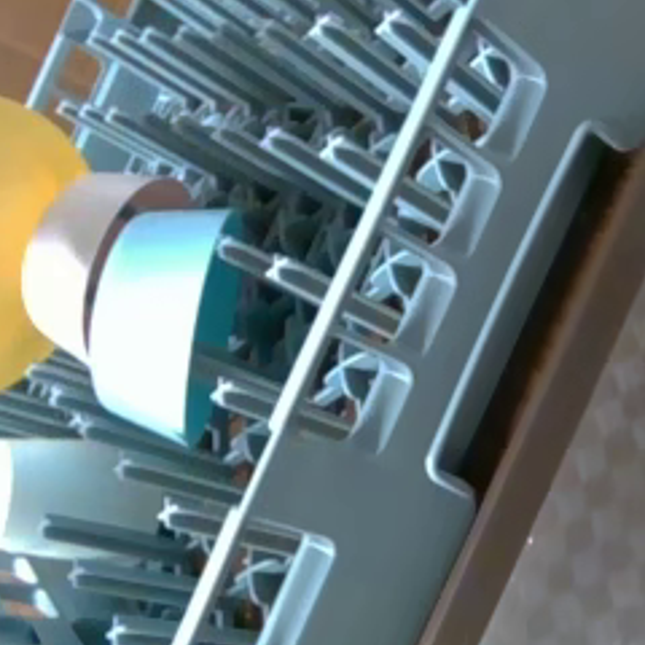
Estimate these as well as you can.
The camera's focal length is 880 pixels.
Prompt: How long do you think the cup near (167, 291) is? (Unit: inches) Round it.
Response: 4in end to end.

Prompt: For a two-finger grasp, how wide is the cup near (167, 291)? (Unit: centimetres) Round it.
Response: I'd put it at 6cm.

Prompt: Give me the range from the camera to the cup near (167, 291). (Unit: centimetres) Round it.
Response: Roughly 38cm.

